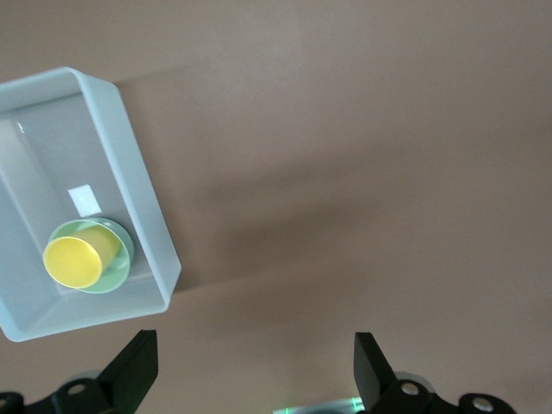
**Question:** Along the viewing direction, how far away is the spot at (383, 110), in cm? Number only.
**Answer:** 47.1

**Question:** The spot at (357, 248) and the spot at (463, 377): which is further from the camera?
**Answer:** spot at (463, 377)

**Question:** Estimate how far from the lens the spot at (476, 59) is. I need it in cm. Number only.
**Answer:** 45.0

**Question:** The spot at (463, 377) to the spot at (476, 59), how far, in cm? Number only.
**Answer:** 54.9

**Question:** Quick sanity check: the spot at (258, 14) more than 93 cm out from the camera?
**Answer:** no

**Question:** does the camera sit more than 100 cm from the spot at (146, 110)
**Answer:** no

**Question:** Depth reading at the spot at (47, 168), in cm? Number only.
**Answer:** 49.8

